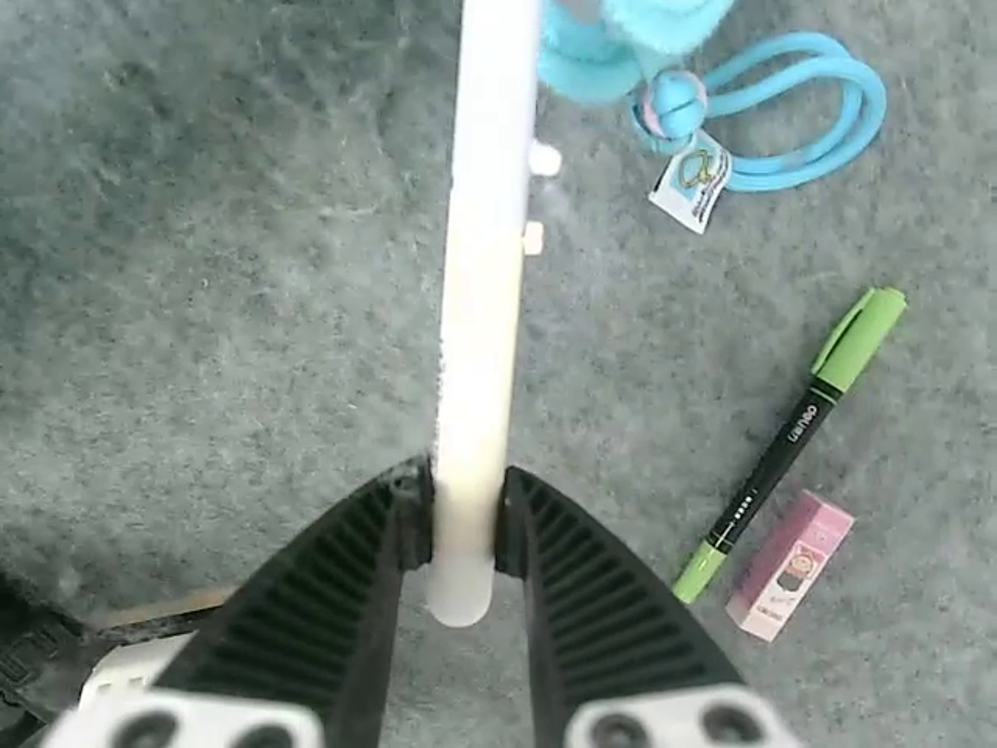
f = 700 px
### Can you estimate how long the pink eraser near (x=798, y=549) is? Give it in centimeters.
It's 6.0 cm long.

### For this image, determine the depth of the small tag near (x=690, y=186). Give it in centimeters.
Its depth is about 24.5 cm.

### How much is the width of the small tag near (x=690, y=186)? Give it in centimeters.
Roughly 2.1 cm.

### How far off is the pink eraser near (x=798, y=549) from whoever took this picture? Give it in centimeters.
27.0 cm.

### What's the as-the-crow-flies distance from the green-capped pen near (x=857, y=335) to the small tag near (x=690, y=186)? Give it in centimeters.
About 8.3 cm, straight-line.

